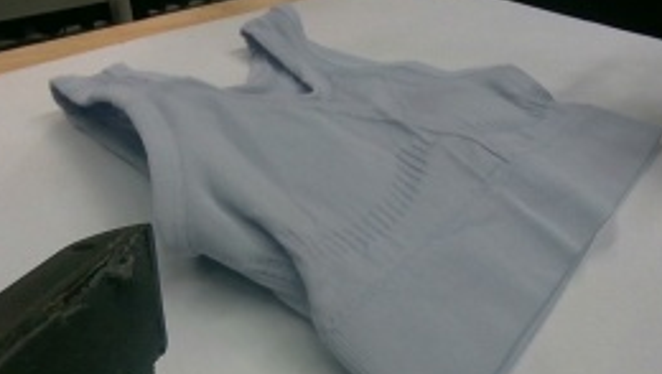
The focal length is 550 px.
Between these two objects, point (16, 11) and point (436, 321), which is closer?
point (436, 321)

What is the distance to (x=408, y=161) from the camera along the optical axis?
0.284 metres

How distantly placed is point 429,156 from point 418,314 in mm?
98

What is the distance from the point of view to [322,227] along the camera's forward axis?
234 mm

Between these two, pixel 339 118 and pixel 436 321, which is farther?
pixel 339 118

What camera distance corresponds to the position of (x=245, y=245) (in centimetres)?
22.2

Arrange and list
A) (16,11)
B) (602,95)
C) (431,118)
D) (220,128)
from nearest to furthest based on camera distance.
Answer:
(220,128)
(431,118)
(602,95)
(16,11)

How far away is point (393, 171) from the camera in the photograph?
0.908 feet

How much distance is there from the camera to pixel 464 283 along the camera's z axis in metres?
0.241

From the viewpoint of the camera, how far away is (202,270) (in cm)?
25.5

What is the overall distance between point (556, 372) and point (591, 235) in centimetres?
9.9

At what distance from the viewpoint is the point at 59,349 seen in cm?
6.6

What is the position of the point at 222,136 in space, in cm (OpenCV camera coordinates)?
(-5.0, -2.3, 26.9)

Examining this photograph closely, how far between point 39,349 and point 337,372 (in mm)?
158

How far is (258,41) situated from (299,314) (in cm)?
28.1

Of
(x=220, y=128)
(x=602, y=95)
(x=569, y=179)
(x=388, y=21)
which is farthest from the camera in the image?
(x=388, y=21)

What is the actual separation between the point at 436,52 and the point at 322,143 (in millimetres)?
263

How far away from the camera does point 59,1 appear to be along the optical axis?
1761 millimetres

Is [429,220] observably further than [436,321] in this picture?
Yes

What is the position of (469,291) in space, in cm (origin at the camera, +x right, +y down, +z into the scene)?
(6.2, 4.6, 23.8)

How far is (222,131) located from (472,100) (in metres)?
0.189

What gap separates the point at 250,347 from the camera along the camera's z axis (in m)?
0.218

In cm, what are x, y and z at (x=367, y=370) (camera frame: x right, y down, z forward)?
(1.3, 6.5, 19.2)
